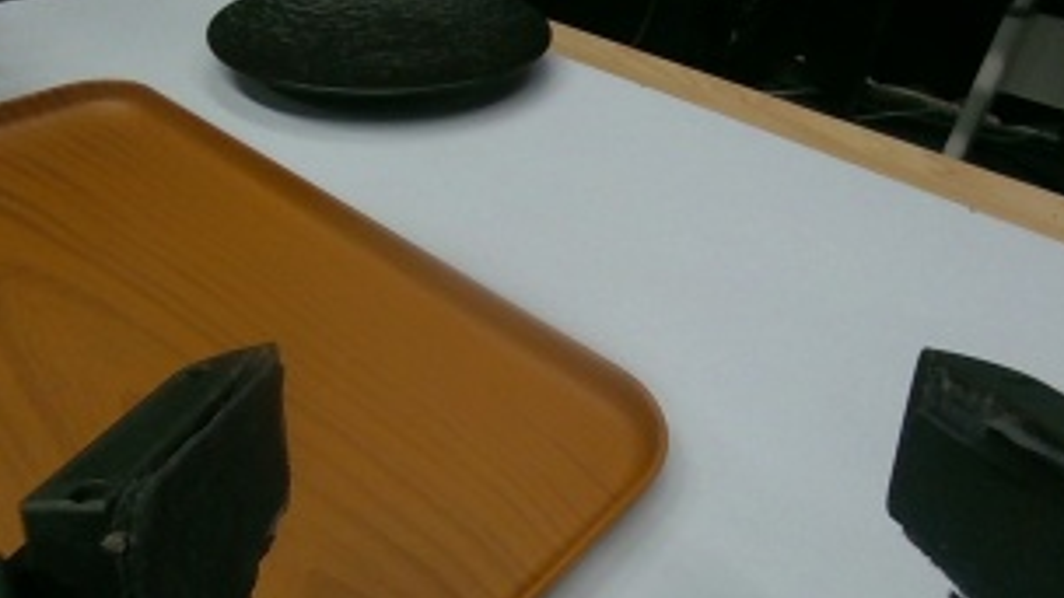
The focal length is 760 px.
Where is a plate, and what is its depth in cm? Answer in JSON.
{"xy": [376, 36], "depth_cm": 48.0}
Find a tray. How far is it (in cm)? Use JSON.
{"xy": [43, 246], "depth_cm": 31.7}
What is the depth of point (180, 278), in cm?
30.4
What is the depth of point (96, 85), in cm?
40.8
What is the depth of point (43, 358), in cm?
26.8
